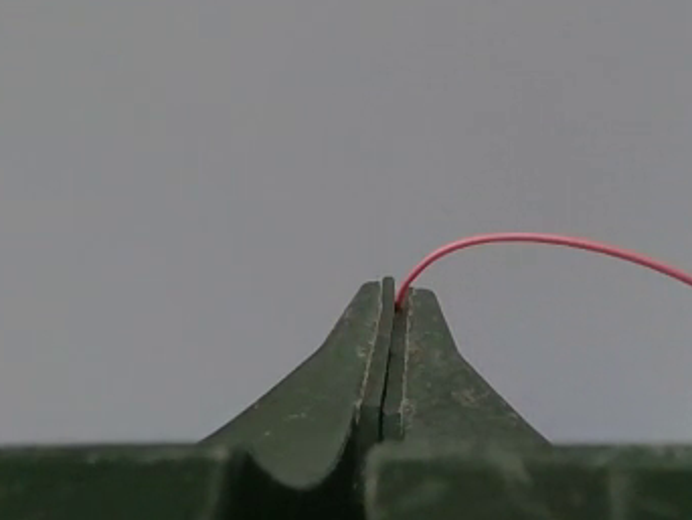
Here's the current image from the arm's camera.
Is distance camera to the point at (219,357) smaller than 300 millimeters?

no

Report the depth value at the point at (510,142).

The range from the camera to the point at (510,142) is 599 millimeters.

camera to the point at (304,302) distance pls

By my estimate, the point at (304,302) is 609 millimeters from the camera.

